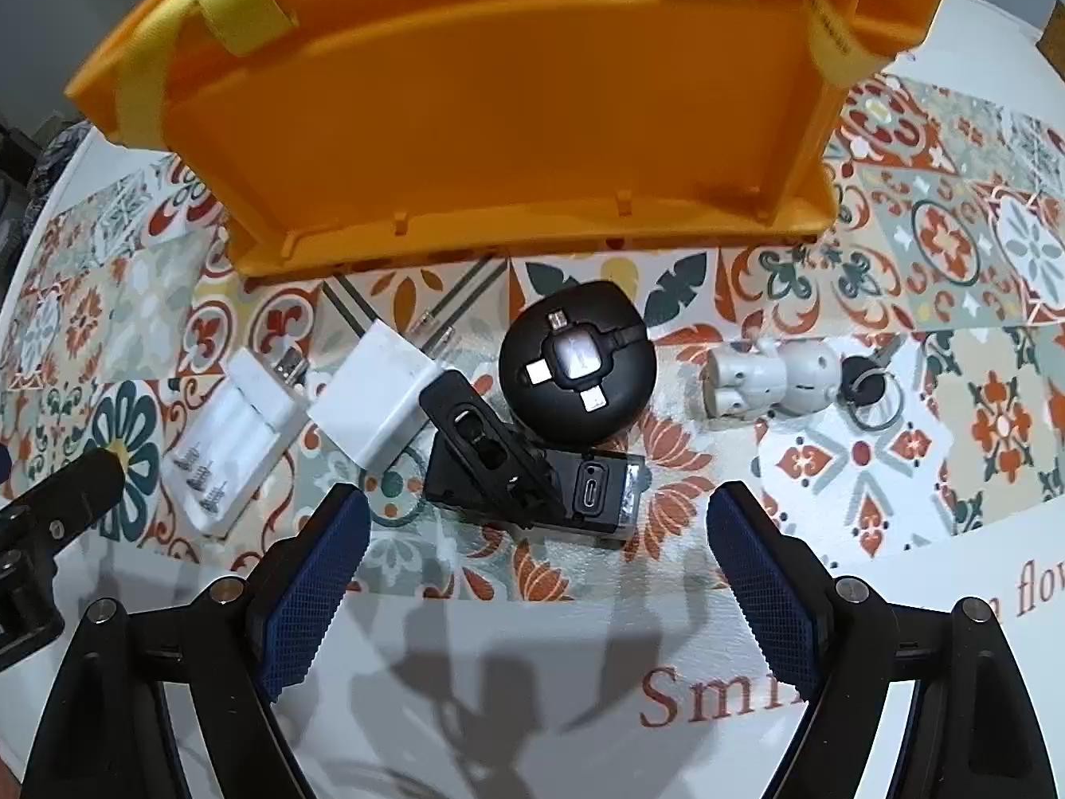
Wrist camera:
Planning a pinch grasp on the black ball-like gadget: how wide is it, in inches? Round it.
2 inches.
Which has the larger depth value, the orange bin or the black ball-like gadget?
The black ball-like gadget.
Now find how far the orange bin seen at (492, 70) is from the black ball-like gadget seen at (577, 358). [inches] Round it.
4 inches.
